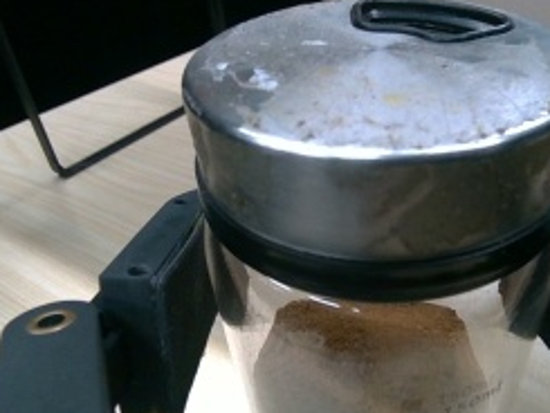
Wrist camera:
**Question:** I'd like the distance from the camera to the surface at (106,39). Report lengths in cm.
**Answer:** ~113.1cm.

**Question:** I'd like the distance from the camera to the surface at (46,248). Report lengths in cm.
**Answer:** ~32.5cm.

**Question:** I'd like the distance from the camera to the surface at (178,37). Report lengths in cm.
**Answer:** ~124.2cm.

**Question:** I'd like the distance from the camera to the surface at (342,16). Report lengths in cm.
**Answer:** ~6.5cm.

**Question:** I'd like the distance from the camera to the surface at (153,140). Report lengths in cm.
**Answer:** ~43.2cm.

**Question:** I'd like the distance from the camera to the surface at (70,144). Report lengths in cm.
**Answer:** ~43.9cm.

